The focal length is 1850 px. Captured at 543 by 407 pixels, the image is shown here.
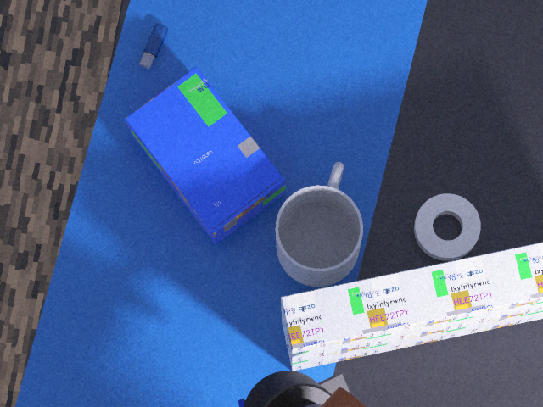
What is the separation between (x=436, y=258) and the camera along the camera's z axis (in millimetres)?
1960

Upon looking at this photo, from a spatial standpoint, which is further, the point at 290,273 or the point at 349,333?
the point at 290,273

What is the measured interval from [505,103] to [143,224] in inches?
16.21

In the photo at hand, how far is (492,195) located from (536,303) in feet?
0.696

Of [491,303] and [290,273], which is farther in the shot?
[290,273]

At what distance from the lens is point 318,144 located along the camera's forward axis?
1.990 meters

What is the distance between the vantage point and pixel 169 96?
1937mm

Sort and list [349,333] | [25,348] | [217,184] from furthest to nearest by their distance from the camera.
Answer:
[25,348] > [217,184] > [349,333]

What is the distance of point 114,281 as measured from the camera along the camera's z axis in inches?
77.32

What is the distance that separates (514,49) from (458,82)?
0.072m

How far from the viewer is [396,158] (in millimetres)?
1987

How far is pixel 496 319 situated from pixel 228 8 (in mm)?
458

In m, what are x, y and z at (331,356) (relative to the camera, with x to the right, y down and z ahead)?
(0.061, 0.156, 1.880)

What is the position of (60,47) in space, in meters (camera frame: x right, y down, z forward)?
(-0.327, -0.243, 2.860)

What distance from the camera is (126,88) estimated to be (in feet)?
6.577

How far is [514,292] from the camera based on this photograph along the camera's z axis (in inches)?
69.31

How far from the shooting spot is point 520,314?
186.1 centimetres

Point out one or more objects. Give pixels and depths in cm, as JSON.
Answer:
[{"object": "plug", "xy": [153, 45], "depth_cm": 200.0}, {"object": "mug", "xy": [319, 233], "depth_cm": 196.7}]
